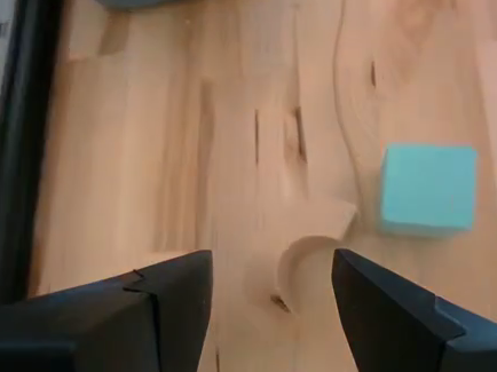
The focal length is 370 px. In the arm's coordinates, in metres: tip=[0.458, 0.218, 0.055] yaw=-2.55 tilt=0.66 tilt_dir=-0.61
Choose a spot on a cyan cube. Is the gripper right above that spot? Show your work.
Cyan cube: pixel (428, 172)
Going straight down, the gripper lands at: (295, 278)
Offset right in the image ~ 0.051 m
Offset up in the image ~ 0.032 m
Image right, in the arm's axes = (cos(yaw), sin(yaw)) = (cos(-2.55), sin(-2.55)) = (-0.830, -0.558)
Image up, in the arm's axes = (-sin(yaw), cos(yaw)) = (0.558, -0.830)
Move = offset right * image right + offset up * image up = 0.051 * (-0.830, -0.558) + 0.032 * (0.558, -0.830) = (-0.024, -0.055) m
Goal = tip + move = (0.458, 0.218) + (-0.024, -0.055) = (0.434, 0.163) m
Distance to move = sqrt((-0.024)**2 + (-0.055)**2) = 0.060 m
Lined up (within 0.02 m)? 0.060 >= 0.02, so no
